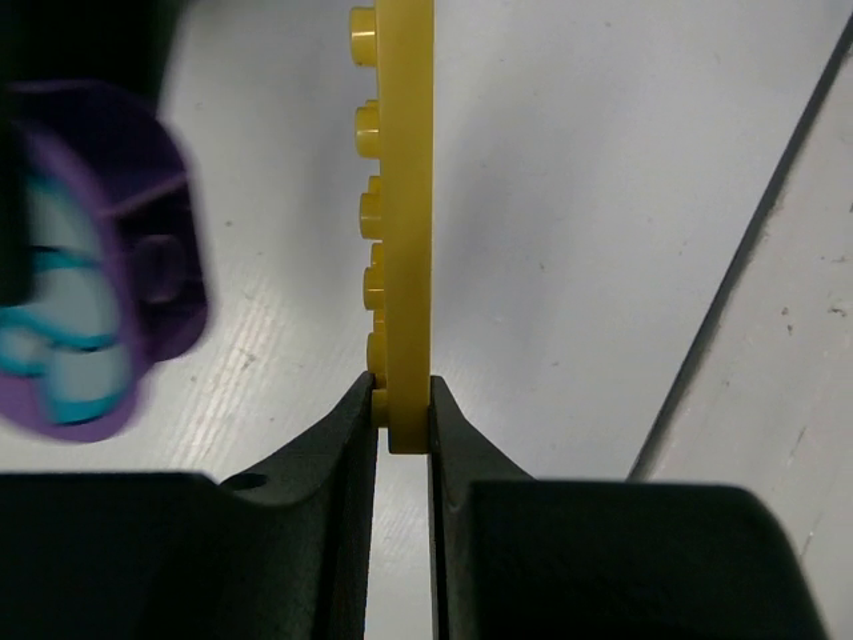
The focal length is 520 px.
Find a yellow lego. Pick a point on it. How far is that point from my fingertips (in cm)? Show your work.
Where the fingertips would meet: at (403, 385), depth ≈ 14.9 cm
Yellow lego: at (392, 32), depth ≈ 8.9 cm
Ahead = object depth - fingertip depth = 8.9 - 14.9 = -6.0 cm
Right of the fingertips ≈ 0.0 cm
Down from the fingertips ≈ -6.7 cm
Straight-line distance = √(ahead² + right² + down²) = √((-6.0)² + 0.0² + (-6.7)²) = 9.0 cm
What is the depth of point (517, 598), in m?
0.03
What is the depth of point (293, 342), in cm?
29.4
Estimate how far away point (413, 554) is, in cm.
31.4
